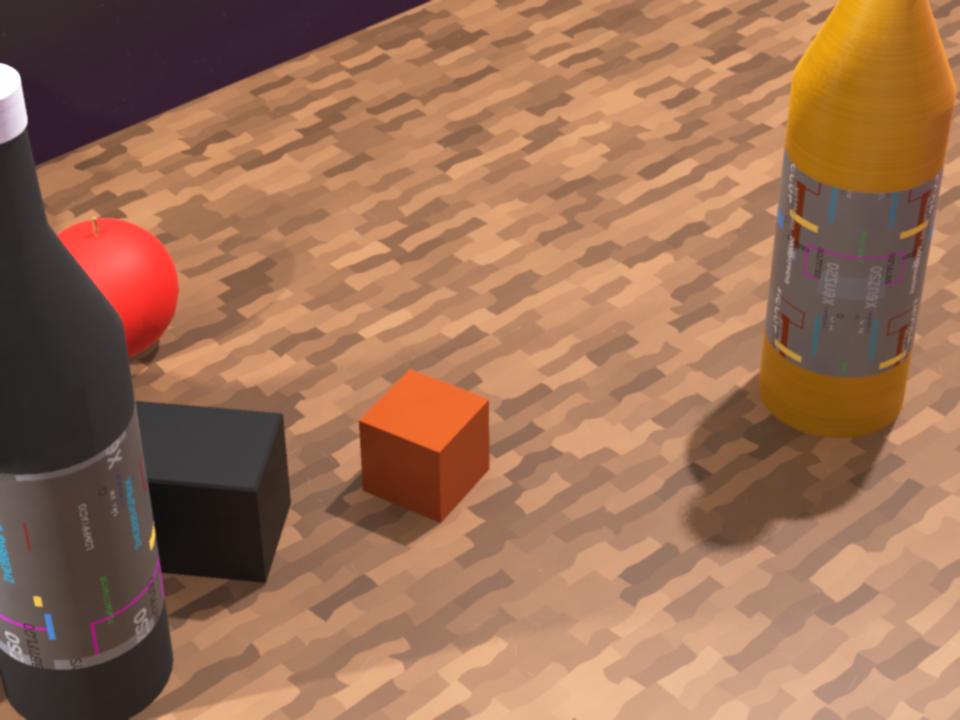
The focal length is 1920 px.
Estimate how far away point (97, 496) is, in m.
0.76
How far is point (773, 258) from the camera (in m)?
0.96
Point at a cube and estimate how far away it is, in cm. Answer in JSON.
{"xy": [424, 445], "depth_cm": 91.4}
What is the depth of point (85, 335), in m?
0.73
